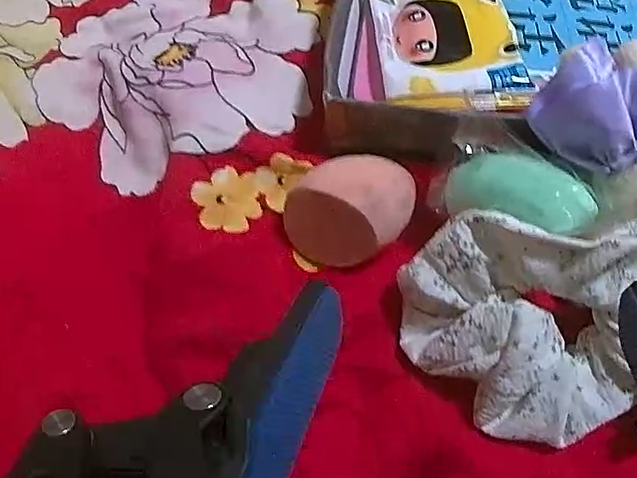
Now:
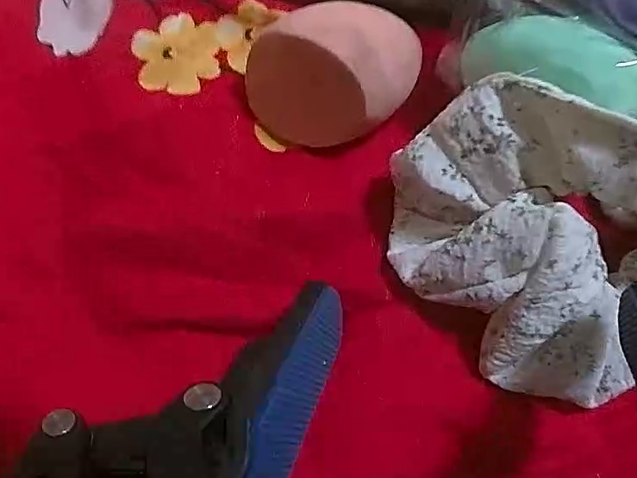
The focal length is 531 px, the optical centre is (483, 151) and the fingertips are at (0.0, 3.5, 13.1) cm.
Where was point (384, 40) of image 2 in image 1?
[386, 186]
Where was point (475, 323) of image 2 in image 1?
[467, 389]
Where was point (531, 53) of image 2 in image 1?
[493, 191]
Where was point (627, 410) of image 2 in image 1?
[596, 446]
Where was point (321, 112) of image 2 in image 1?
[344, 243]
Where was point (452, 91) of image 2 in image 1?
[440, 218]
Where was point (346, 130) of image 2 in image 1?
[363, 253]
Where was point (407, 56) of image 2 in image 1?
[404, 194]
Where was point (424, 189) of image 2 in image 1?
[422, 295]
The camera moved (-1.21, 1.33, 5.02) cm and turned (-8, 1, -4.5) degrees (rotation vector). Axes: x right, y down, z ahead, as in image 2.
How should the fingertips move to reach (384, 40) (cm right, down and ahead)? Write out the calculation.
Same point in image 1: (386, 186)
Lens distortion: small
Corrected for the turn = (386, 186) rotated by (8, -1, 4.5) degrees = (377, 104)
Disparity in y = 104 - 40 = 64 px
Pixels from centre = 104 - 151 = -47 px
Depth = (focal length * move down - pixels from centre * move ahead) / disparity = (531 * 1.33 - (-47) * 5.02) / 64 = (706.23 - (-235.94)) / 64 = 942.17 / 64 = 14.7 cm
Right of the camera = (x - centre x) * depth / focal length = (384 - 483) * 14.7 / 531 = -2.7 cm
Down from the camera = (y - centre y) * depth / focal length = (40 - 151) * 14.7 / 531 = -3.1 cm
Offset = (right, down, depth) - fingertips = (-2.7, -3.1, 14.7) - (0.0, 3.5, 13.1) = (-2.7, -6.6, 1.6) cm
Between the fingers? no
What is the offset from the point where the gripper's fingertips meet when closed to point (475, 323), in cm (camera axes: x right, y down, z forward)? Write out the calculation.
Same point in image 1: (467, 389)
Lens distortion: too large to triangulate
Depth by eye: about 13.9 cm
Right of the camera = (x - centre x) * depth / focal length = (475 - 483) * 13.9 / 531 = -0.2 cm
Down from the camera = (y - centre y) * depth / focal length = (323 - 151) * 13.9 / 531 = 4.5 cm
Offset = (right, down, depth) - fingertips = (-0.2, 4.5, 13.9) - (0.0, 3.5, 13.1) = (-0.2, 1.0, 0.8) cm
Between the fingers? maybe
